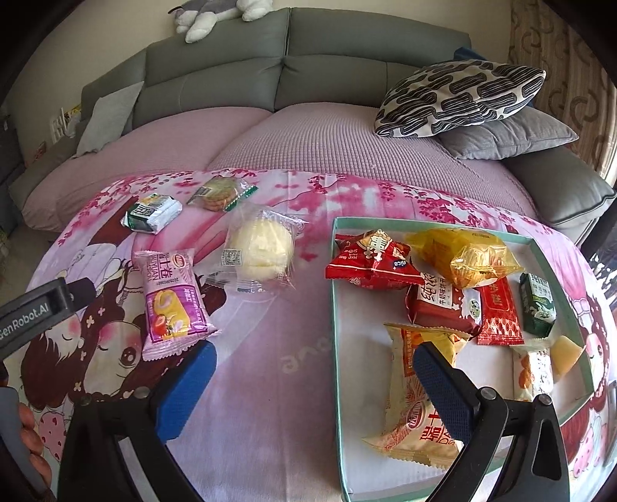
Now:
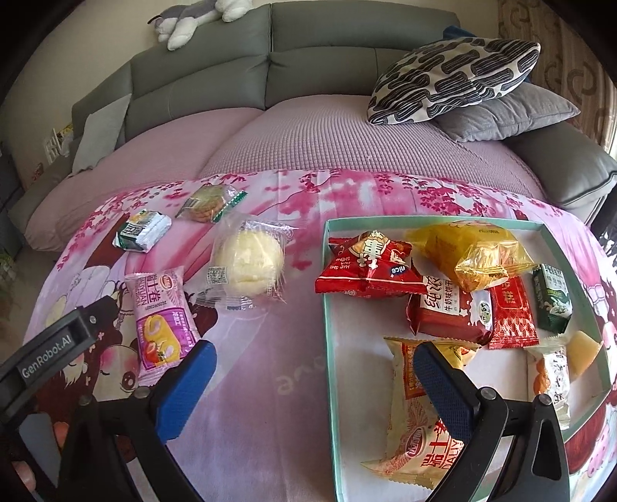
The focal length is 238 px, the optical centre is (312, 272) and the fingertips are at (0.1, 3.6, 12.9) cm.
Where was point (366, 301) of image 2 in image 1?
[370, 292]
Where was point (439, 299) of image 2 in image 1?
[434, 293]
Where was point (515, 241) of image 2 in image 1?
[504, 246]
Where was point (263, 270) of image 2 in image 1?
[276, 256]
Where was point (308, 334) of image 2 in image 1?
[313, 320]
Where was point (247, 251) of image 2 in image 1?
[263, 237]
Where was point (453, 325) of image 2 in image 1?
[446, 317]
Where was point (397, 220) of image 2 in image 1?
[398, 223]
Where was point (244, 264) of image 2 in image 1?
[259, 249]
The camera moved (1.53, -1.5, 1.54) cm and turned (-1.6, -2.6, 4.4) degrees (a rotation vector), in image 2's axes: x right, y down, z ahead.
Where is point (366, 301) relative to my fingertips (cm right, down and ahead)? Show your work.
In image 1: (370, 292)
Lens distortion: small
With the camera's turn undone = (370, 292) rotated by (1.6, 2.6, -4.4) degrees = (383, 281)
Parallax in y = 281 - 301 = -20 px
Pixels from centre = 281 - 272 = 9 px
Depth = (focal length · move down - pixels from centre · move ahead) / parallax = (238 · (-1.5) - 9 · 1.54) / (-20) = (-357 - 13.86) / (-20) = -370.86 / (-20) = 18.5 cm
Right of the camera = (x - centre x) · depth / focal length = (366 - 312) · 18.5 / 238 = 4.2 cm
Down from the camera = (y - centre y) · depth / focal length = (301 - 272) · 18.5 / 238 = 2.3 cm
Offset = (right, down, depth) - fingertips = (4.2, 2.3, 18.5) - (0.1, 3.6, 12.9) = (4.1, -1.3, 5.6) cm
Is that point where the fingertips would close? no
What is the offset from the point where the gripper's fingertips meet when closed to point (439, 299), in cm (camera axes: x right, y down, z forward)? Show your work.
In image 1: (434, 293)
Lens distortion: too large to triangulate
Estimated depth ≈ 15.2 cm
Right of the camera ≈ 9.1 cm
Down from the camera ≈ 1.9 cm
Offset = (right, down, depth) - fingertips = (9.1, 1.9, 15.2) - (0.1, 3.6, 12.9) = (9.0, -1.7, 2.3) cm
Is that point where the fingertips would close? no
